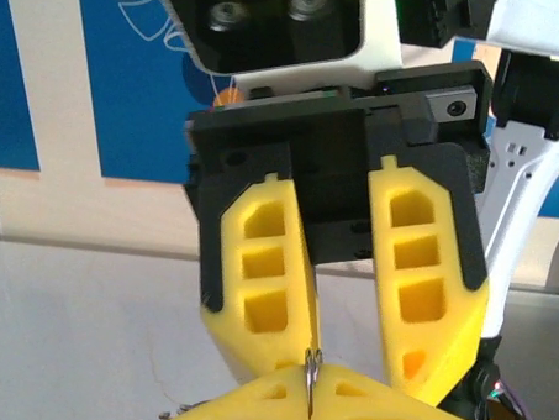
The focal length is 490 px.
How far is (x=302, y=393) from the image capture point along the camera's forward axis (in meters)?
0.078

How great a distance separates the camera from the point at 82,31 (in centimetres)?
74.0

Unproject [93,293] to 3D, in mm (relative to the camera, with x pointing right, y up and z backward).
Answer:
(-281, -126, -745)

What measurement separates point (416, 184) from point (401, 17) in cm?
13.2

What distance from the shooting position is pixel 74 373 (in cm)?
59.4

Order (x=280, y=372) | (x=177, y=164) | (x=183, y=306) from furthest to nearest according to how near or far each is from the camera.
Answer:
(x=177, y=164)
(x=183, y=306)
(x=280, y=372)

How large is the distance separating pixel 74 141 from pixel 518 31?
713mm

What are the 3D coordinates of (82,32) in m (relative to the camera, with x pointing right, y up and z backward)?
(-0.296, 0.266, -0.741)

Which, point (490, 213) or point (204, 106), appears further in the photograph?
point (204, 106)

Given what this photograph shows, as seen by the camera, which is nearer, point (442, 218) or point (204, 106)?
point (442, 218)

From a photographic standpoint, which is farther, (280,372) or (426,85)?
(426,85)

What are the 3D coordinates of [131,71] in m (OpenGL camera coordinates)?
(-0.225, 0.212, -0.751)

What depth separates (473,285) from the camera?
11.1 cm

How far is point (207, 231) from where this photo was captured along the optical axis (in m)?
0.131

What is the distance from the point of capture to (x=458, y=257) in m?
0.115

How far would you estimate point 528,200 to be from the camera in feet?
1.347

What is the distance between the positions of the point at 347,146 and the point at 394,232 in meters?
0.038

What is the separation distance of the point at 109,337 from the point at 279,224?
0.591m

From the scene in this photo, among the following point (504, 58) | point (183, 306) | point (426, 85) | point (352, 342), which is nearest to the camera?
point (426, 85)

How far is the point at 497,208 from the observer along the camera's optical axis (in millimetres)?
416

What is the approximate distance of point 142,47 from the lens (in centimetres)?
73.4

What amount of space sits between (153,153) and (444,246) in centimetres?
73.4

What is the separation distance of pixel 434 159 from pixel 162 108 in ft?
2.273
